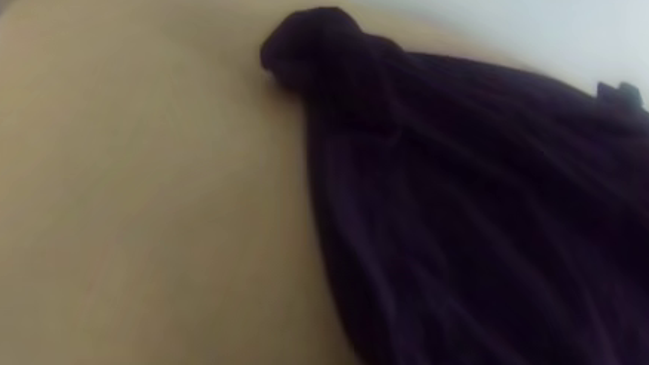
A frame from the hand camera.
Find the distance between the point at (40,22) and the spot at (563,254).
43.5 centimetres

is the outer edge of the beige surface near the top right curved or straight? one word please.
curved

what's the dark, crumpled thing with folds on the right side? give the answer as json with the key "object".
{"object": "cloth"}

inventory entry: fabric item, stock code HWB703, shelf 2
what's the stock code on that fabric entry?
the stock code is HWB703.

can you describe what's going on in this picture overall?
it's a blurry close-up of a plain beige surface with a dark purple-black cloth bunched up on the right. the top right corner is a pale, bluish white area, and there's a small dark bit sticking up near the right edge.

